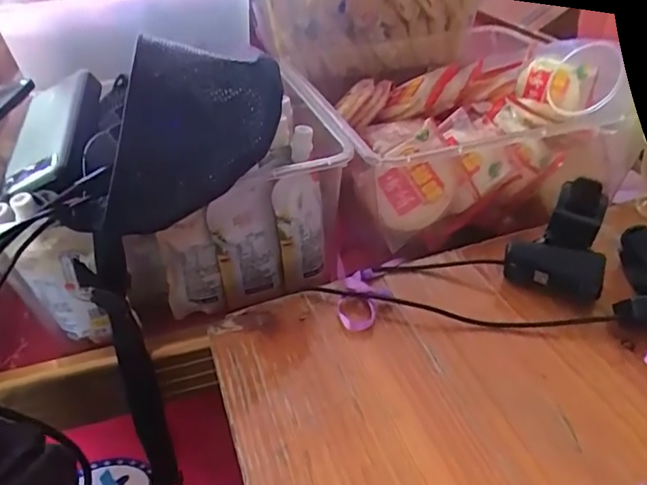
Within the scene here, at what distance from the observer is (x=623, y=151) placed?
53.2 cm

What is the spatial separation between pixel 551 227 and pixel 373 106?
286 mm

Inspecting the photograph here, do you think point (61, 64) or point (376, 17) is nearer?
point (61, 64)

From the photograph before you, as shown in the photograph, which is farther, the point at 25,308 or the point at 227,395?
the point at 25,308

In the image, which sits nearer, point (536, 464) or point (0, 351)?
point (536, 464)

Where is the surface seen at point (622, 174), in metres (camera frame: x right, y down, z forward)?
(0.304, -0.069, 0.538)

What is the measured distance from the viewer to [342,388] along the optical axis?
349 mm

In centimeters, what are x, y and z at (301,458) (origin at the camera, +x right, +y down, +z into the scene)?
(-1.3, 12.9, 31.7)

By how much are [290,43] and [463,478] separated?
1.823 feet

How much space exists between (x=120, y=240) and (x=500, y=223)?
338 mm

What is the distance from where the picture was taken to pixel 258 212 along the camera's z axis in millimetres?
433

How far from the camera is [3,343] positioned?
17.37 inches

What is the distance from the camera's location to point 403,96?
2.078 ft

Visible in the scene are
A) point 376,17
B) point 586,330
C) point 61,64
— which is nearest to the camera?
point 586,330

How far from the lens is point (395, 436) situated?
1.057 feet

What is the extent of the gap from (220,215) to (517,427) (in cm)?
25.3

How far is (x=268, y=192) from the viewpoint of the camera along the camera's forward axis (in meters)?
0.42

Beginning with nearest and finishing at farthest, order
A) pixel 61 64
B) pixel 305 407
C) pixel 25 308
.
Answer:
pixel 305 407 → pixel 25 308 → pixel 61 64

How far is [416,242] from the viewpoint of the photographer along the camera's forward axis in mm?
485

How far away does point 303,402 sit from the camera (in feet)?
1.13

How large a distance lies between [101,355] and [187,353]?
6.7 centimetres

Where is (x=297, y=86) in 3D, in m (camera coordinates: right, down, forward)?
(-0.028, -0.167, 0.569)

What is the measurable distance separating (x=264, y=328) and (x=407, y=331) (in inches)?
4.24
